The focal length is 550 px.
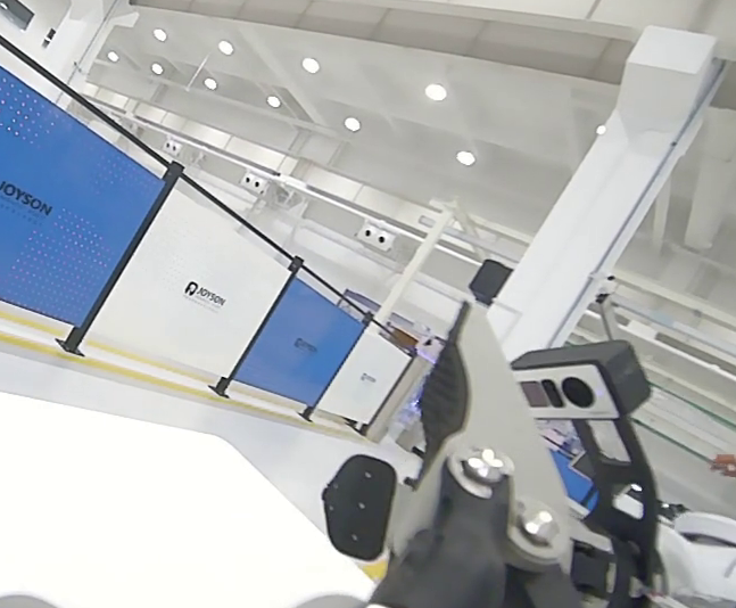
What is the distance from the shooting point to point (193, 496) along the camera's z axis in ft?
2.139

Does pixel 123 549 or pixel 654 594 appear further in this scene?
pixel 123 549

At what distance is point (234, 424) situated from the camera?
3406 millimetres

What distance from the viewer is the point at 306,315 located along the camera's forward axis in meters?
4.304

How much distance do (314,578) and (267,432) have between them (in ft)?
10.386

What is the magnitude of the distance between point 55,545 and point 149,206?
2.496 m

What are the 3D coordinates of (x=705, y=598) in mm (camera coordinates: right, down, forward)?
(176, 155, 340)

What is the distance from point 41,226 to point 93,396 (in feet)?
2.706

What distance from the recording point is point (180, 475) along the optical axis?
680mm

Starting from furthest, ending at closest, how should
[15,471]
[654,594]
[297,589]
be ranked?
[297,589]
[15,471]
[654,594]

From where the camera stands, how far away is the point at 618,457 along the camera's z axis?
346 millimetres

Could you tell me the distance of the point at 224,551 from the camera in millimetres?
588

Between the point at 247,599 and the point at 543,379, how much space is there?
1.226 feet

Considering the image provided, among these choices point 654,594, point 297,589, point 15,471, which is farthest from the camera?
point 297,589

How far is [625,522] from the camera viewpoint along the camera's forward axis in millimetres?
342

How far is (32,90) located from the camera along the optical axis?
6.193ft

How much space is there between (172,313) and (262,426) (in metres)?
1.130

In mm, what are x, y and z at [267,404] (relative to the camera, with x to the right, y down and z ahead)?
(-799, 834, 4492)

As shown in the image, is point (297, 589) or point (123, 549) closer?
point (123, 549)

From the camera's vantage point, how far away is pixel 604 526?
0.346m

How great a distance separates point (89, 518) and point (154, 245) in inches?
99.42

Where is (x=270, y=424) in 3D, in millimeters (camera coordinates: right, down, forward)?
(-694, 884, 4000)
